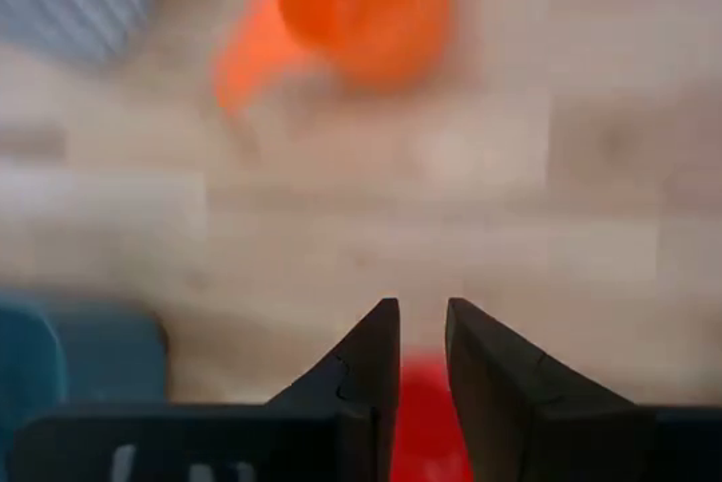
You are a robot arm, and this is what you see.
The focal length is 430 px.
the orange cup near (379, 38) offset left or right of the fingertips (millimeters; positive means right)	-13
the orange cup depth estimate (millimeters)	247
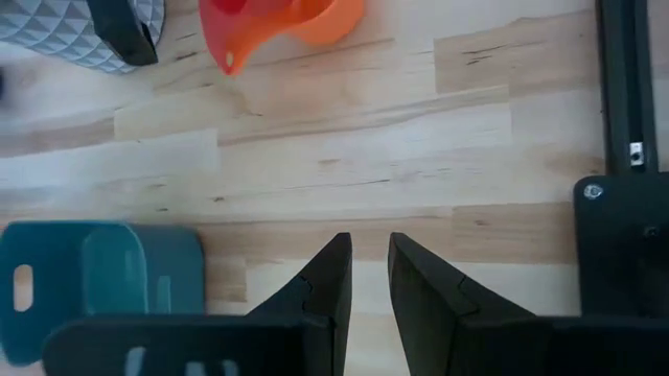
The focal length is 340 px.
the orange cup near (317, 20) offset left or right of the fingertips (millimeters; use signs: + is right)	-27
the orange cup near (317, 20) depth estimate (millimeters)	256
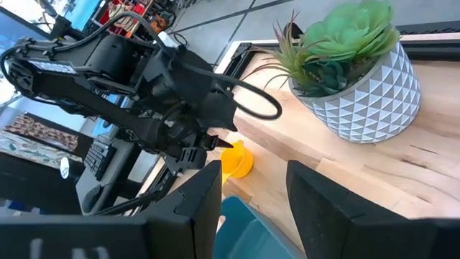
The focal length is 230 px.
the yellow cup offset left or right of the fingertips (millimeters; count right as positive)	-2
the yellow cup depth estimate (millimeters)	492
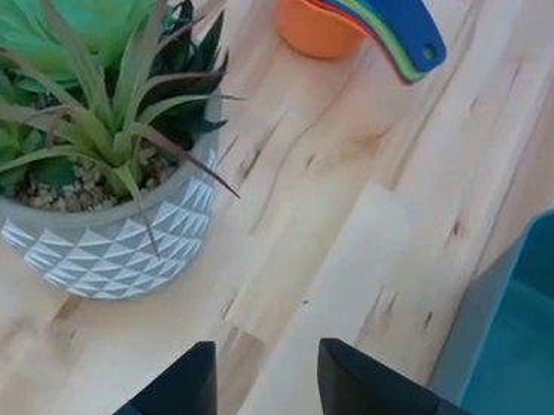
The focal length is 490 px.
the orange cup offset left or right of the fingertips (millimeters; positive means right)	+66
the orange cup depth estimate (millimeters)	388
